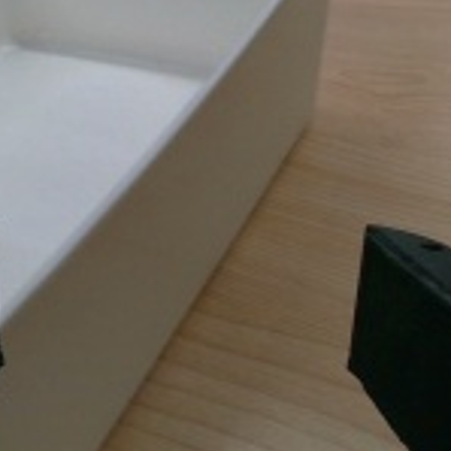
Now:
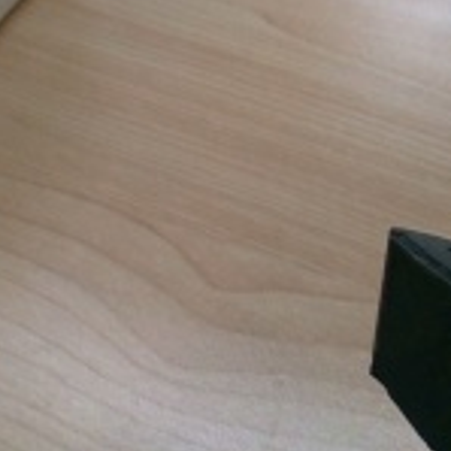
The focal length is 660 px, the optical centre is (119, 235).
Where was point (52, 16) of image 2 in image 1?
[307, 183]
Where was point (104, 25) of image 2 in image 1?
[358, 190]
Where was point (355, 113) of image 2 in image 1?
out of view
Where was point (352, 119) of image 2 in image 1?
out of view
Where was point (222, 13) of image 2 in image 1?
out of view
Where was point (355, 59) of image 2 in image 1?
out of view
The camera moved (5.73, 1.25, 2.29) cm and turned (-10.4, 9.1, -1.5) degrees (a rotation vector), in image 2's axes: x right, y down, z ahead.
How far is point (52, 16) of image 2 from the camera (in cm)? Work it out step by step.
In image 1: (307, 183)
Lens distortion: small
Without the rotation = (307, 183) rotated by (10.4, -9.1, 1.5) degrees = (204, 66)
Parallax in x = 204 - 52 = 152 px
Pixels from centre = 204 - 119 = 85 px
Depth = (focal length * move right - pixels from centre * move ahead) / parallax = (660 * 5.73 - 85 * 2.29) / 152 = (3781.8 - 194.65) / 152 = 3587.15 / 152 = 23.6 cm
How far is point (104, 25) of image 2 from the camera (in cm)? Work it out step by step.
In image 1: (358, 190)
Lens distortion: small
Without the rotation = (358, 190) rotated by (10.4, -9.1, 1.5) degrees = (252, 76)
Parallax in x = 252 - 104 = 148 px
Pixels from centre = 252 - 119 = 133 px
Depth = (focal length * move right - pixels from centre * move ahead) / parallax = (660 * 5.73 - 133 * 2.29) / 148 = (3781.8 - 304.57) / 148 = 3477.23 / 148 = 23.5 cm
